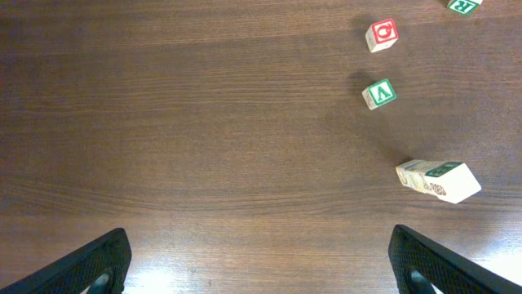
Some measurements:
[request] What's the remaining forward stroke to the block seen at (383,33)? Answer in centimeters. Answer in a sentence.
[reply] The forward offset of the block seen at (383,33) from the gripper's fingertips along the gripper's pointing direction is 32.2 cm.
[request] The block seen at (383,33) is on the left or the right of the end effector? Answer in a sentence.
[reply] From the hand's current position, the block seen at (383,33) is to the right.
